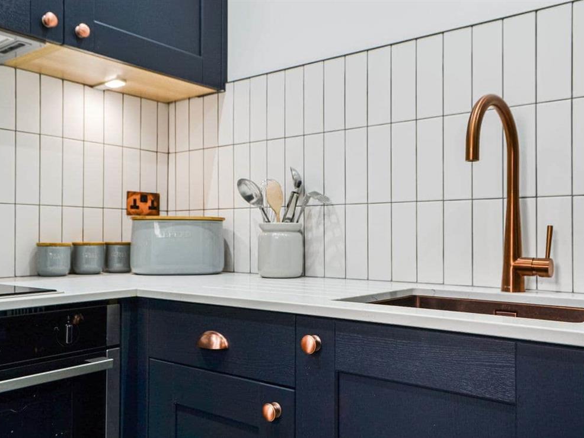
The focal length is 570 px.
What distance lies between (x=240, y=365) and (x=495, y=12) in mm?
1057

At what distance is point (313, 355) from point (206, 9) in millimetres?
1344

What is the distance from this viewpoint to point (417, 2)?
1.57 meters

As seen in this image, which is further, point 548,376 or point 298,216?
point 298,216

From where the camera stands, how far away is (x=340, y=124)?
1708 millimetres

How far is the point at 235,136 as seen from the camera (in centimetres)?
198

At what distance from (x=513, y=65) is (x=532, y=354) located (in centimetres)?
83

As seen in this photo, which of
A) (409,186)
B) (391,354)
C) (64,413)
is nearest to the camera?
(391,354)

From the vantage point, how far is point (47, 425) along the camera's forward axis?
1240 millimetres

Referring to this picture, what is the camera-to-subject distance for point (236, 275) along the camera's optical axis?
6.07 ft

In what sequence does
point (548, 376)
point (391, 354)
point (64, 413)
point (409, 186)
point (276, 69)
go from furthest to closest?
point (276, 69) > point (409, 186) > point (64, 413) > point (391, 354) > point (548, 376)

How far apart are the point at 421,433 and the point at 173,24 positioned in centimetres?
146

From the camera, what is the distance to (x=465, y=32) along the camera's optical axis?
147 cm

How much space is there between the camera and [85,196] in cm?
192

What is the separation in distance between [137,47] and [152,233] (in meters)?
0.57

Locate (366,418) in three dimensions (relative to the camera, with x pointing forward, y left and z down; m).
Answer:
(1.01, -0.13, 0.35)

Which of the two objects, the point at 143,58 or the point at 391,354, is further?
the point at 143,58

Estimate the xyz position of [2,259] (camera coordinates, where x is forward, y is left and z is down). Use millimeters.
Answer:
(1687, 859, 121)

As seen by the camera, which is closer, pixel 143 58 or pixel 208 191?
pixel 143 58

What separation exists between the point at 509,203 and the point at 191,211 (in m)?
1.19

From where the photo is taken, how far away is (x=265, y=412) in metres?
1.13

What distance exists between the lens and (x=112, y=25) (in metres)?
1.66

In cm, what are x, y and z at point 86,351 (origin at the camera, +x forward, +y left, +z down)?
(132, 48, 31)
